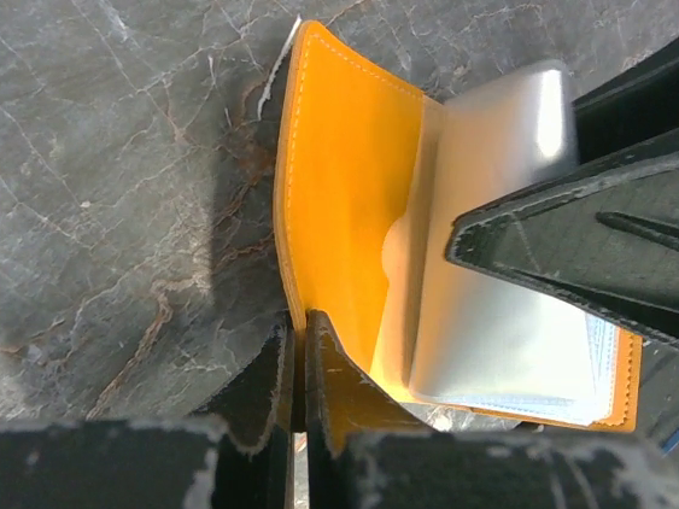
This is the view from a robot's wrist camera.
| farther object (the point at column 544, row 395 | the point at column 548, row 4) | the point at column 548, row 4 |
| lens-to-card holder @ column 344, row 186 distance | 5.9 inches |
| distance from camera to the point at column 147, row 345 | 5.4 inches |
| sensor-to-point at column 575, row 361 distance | 5.8 inches |
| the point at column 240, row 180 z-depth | 5.9 inches |
